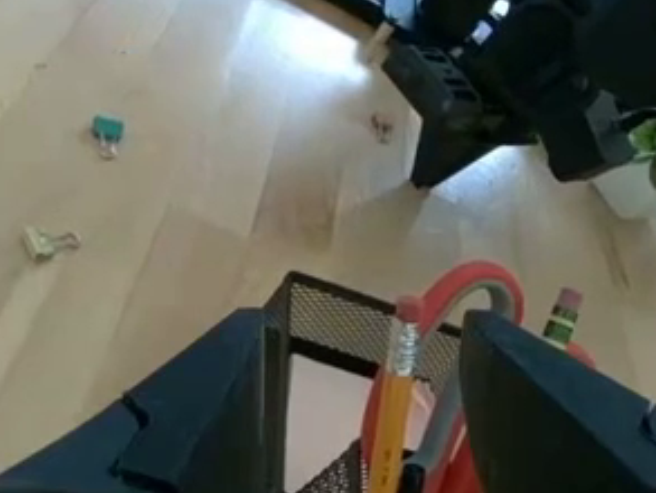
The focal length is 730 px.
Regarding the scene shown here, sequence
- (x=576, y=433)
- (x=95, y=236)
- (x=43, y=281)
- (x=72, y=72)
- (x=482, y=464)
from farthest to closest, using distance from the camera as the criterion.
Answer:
(x=72, y=72) → (x=95, y=236) → (x=43, y=281) → (x=482, y=464) → (x=576, y=433)

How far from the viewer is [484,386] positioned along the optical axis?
0.311 ft

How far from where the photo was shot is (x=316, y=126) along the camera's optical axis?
1.615 ft

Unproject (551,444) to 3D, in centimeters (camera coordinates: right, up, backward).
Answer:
(2.3, -2.1, -7.7)

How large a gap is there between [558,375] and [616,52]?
0.946 feet

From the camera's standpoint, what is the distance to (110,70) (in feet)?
1.379

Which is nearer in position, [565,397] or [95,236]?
[565,397]

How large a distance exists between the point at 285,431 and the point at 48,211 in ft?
0.491

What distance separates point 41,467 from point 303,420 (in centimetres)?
27.9

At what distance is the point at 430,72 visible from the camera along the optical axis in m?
0.398

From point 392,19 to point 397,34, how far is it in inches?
0.59

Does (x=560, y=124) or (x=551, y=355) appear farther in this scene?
(x=560, y=124)

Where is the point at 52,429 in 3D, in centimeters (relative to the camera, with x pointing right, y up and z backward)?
(-10.5, -7.0, -27.5)

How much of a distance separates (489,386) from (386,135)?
44.5cm

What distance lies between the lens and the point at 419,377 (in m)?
0.373

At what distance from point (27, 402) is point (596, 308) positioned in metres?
0.396

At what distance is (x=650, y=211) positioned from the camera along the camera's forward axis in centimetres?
62.4

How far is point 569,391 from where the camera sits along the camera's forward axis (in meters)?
0.079

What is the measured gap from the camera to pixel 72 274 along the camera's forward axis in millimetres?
322

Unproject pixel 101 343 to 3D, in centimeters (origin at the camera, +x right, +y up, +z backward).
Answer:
(-9.7, -4.1, -30.8)

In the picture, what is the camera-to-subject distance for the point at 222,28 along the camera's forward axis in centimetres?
51.0

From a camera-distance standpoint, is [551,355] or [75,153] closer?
[551,355]

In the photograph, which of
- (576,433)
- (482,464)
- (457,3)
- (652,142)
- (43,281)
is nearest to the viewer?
(576,433)
